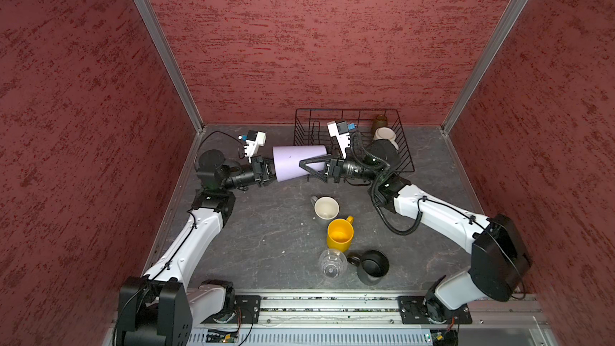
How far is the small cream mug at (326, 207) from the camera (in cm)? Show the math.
Physical span ≈ 9.1 cm
Edge pixels: (313, 207), (339, 207)
Apparent span = 339 − 313 = 26 px
Focal length ≈ 260 px
Depth = focal length × physical span / apparent span = 260 × 9.1 / 26 = 91.0 cm
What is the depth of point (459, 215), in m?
0.495
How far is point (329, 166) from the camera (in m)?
0.598
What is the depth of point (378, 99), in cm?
115.4
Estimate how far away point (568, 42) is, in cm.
69.5
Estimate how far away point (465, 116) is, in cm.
115.3
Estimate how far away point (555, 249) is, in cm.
71.8
